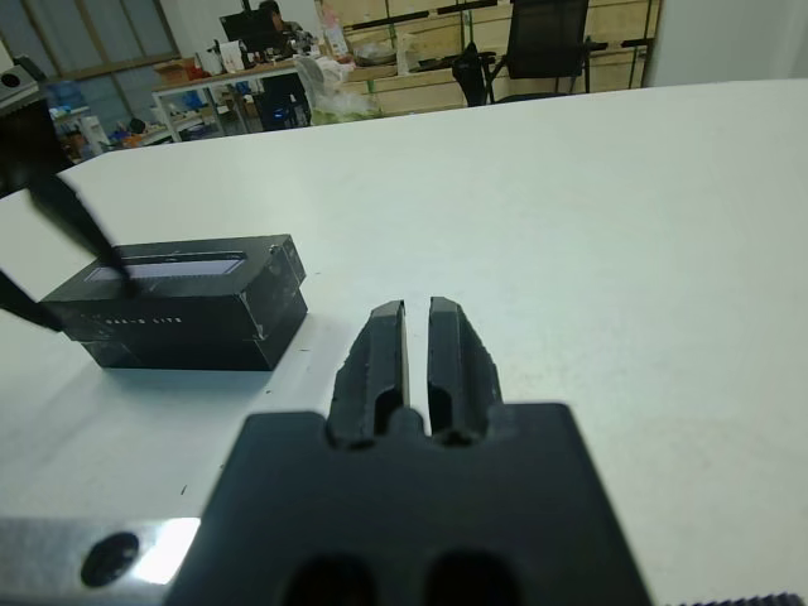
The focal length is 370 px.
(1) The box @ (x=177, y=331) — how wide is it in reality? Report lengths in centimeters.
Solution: About 6.7 centimeters.
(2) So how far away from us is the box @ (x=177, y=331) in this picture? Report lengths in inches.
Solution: About 6.7 inches.
